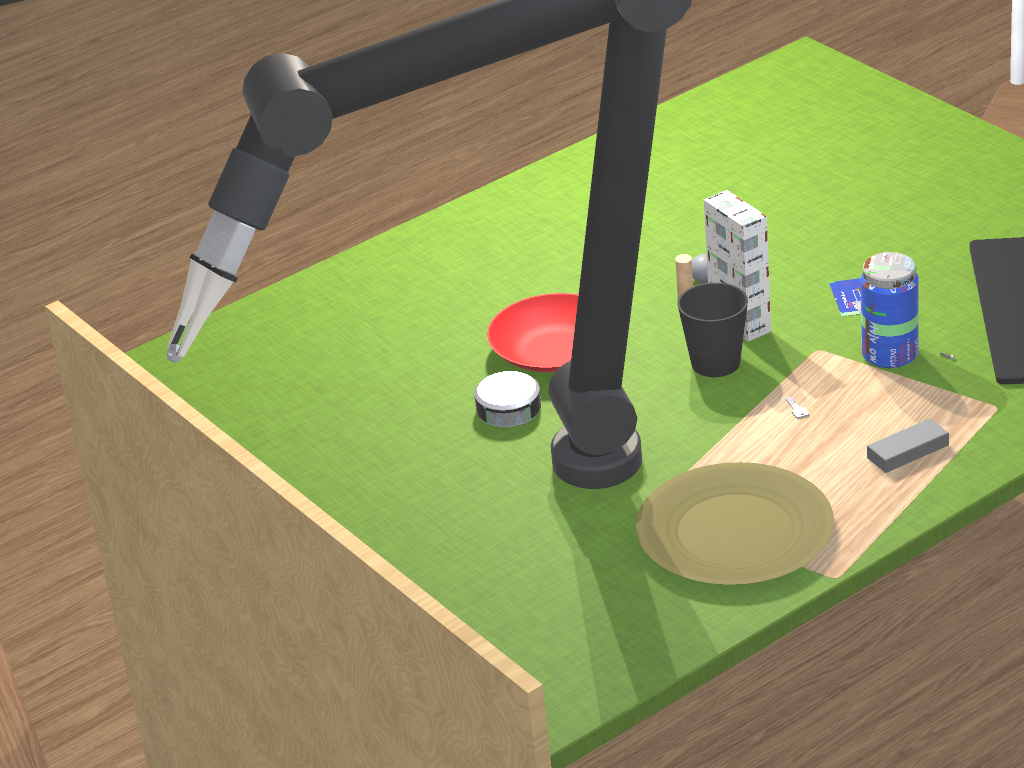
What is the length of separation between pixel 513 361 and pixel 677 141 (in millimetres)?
656

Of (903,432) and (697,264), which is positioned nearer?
(903,432)

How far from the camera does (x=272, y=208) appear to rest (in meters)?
3.102

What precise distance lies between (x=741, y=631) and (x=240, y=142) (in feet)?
2.654

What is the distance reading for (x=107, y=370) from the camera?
3.495 meters

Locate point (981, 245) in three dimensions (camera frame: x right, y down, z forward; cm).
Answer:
(64.9, -19.1, 370.2)

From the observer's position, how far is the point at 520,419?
345.8cm

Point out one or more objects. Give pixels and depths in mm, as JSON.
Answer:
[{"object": "card", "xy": [847, 296], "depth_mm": 3647}, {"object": "plate", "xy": [734, 523], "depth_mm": 3254}]

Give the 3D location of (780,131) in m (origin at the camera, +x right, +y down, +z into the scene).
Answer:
(0.404, -0.380, 4.031)

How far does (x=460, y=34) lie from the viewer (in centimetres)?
303.6

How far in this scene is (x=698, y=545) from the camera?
3225 millimetres

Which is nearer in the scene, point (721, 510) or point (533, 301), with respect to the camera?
point (721, 510)

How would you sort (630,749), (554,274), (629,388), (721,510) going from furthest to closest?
(630,749)
(554,274)
(629,388)
(721,510)

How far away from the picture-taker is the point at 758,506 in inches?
129.02

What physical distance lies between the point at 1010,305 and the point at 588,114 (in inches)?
92.23

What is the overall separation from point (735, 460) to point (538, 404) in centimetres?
27.9

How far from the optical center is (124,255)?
549.7 centimetres

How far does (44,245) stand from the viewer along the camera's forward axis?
555.7cm
